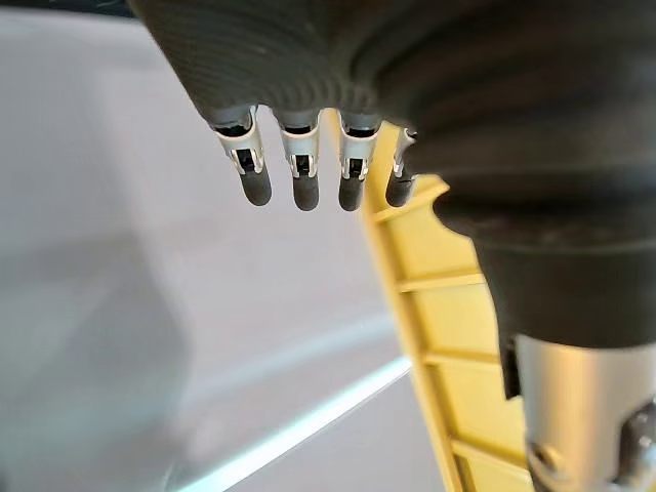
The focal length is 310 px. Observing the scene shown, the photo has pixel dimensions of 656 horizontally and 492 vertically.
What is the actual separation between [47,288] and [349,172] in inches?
28.62

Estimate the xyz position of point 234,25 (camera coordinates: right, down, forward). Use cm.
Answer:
(-1.9, -4.3, 5.7)

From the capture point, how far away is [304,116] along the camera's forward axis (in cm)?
10.6

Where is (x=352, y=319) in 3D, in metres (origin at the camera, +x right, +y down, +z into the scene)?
(0.051, 0.187, 0.903)

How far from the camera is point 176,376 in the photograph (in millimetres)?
687

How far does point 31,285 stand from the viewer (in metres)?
0.59

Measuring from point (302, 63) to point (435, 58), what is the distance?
0.03 metres

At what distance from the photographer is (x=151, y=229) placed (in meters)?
0.70

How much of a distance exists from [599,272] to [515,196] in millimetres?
16

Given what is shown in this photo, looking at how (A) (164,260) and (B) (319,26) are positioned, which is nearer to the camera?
(B) (319,26)

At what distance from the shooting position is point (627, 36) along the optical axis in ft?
0.11

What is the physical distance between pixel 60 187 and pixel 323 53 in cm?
80.5

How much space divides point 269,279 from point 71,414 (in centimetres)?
46.9

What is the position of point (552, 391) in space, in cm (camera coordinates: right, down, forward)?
(4.0, 2.5, 5.6)

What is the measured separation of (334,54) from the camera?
6.2 centimetres

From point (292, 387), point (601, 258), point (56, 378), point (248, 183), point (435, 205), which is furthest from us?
point (292, 387)

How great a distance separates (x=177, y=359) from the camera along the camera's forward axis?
692 millimetres

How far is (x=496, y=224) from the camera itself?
0.05 metres

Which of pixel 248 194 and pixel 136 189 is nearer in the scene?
pixel 248 194

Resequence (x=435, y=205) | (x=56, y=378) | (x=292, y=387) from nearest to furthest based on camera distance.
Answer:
(x=435, y=205) → (x=56, y=378) → (x=292, y=387)

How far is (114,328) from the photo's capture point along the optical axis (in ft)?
2.11

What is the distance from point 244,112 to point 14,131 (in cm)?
82.5

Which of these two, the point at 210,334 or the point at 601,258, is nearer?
the point at 601,258
